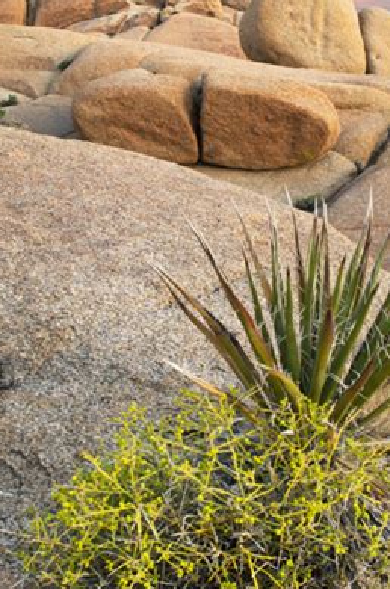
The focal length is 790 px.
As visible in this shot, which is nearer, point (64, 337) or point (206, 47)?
point (64, 337)

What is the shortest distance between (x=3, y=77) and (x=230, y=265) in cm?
1479

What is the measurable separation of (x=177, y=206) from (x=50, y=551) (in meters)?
5.42

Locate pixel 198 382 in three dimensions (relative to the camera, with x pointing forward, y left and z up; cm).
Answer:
(386, -2, -43)

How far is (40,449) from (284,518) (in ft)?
5.53

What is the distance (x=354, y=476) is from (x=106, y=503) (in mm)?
1099

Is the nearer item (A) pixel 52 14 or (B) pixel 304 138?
(B) pixel 304 138

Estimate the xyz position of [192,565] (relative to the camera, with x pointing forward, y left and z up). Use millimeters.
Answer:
(3191, 7, -1077)

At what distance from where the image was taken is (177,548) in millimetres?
3360

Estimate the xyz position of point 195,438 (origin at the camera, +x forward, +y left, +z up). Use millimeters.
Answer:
(3995, -6, -720)

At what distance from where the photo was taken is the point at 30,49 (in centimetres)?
2120

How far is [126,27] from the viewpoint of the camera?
38645 millimetres

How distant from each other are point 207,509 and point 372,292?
1.46 m

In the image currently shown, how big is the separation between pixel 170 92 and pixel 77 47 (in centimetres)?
808

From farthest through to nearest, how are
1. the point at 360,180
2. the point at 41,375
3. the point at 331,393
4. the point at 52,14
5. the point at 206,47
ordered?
the point at 52,14, the point at 206,47, the point at 360,180, the point at 41,375, the point at 331,393

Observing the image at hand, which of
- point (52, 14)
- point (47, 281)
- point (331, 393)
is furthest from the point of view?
point (52, 14)

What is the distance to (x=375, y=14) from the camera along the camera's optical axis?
928 inches

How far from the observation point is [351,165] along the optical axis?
617 inches

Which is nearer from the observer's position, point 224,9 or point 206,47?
point 206,47

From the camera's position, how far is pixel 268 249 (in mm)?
8063

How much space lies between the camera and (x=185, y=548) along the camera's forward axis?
3.37 meters

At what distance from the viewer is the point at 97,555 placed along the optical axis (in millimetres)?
3498

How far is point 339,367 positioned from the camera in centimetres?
397
